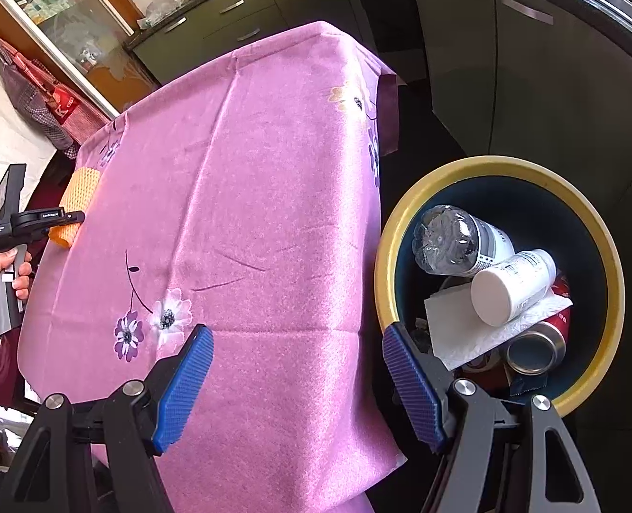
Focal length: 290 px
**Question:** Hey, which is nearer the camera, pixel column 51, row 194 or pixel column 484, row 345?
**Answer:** pixel column 484, row 345

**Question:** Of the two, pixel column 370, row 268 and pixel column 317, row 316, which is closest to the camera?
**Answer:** pixel column 317, row 316

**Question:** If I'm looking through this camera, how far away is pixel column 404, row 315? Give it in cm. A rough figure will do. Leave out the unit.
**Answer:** 24

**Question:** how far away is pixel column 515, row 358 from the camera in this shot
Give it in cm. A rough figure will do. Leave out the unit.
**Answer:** 19

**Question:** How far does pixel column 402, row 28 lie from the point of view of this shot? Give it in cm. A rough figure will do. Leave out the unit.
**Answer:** 84

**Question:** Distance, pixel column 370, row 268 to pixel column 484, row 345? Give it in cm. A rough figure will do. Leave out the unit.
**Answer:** 11

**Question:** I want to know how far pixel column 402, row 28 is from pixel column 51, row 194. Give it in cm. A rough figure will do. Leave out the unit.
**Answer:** 203

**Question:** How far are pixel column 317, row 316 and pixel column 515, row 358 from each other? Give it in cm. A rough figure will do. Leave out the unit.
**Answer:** 18

